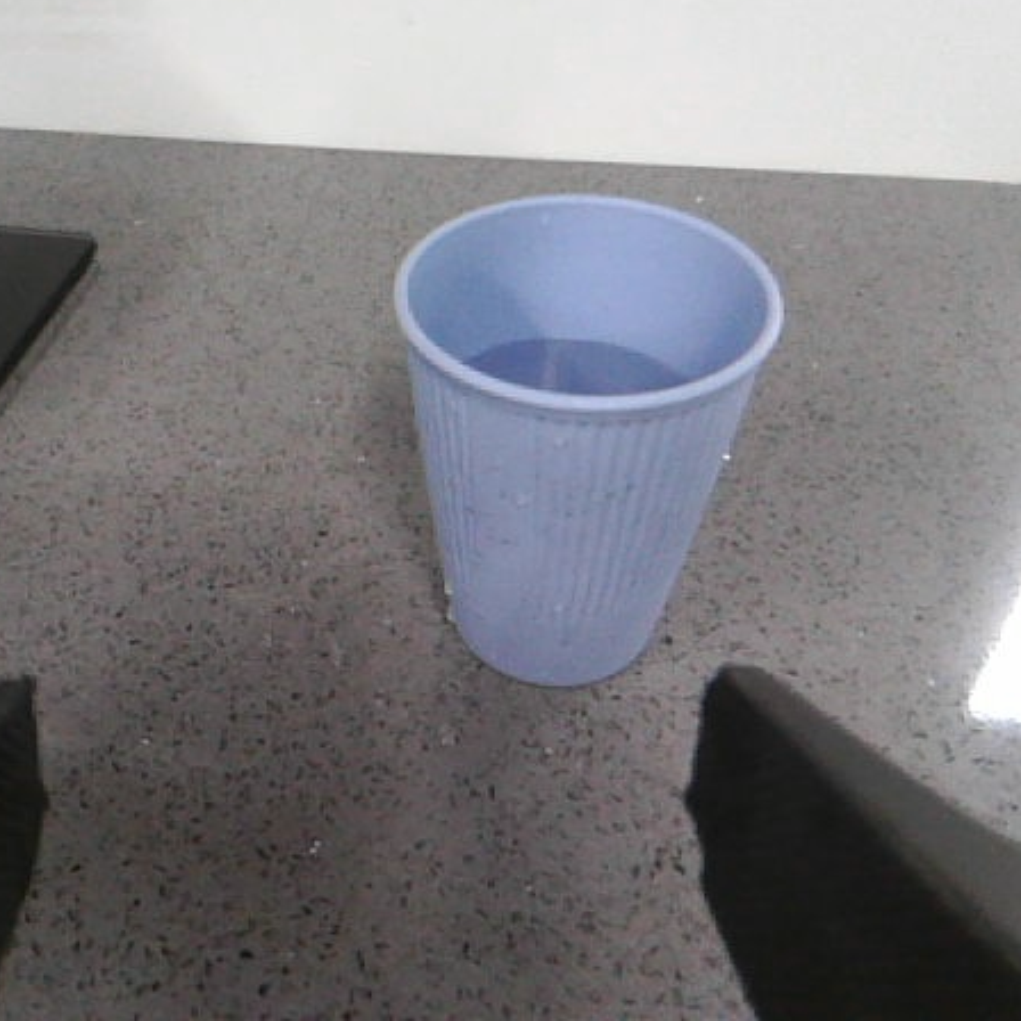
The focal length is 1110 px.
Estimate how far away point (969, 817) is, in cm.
8.5
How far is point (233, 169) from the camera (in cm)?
51.3
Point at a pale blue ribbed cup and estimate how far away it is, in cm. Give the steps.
Location: (591, 336)
Opposite edges: (570, 197), (648, 642)
Size in the image = √((648 − 570)² + (642 − 197)²) = 452 px
Physical size ≈ 11.5 cm
Depth = focal length × physical size ÷ size in the image = 1110 × 11.5 ÷ 452 = 28.2 cm
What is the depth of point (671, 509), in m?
0.241
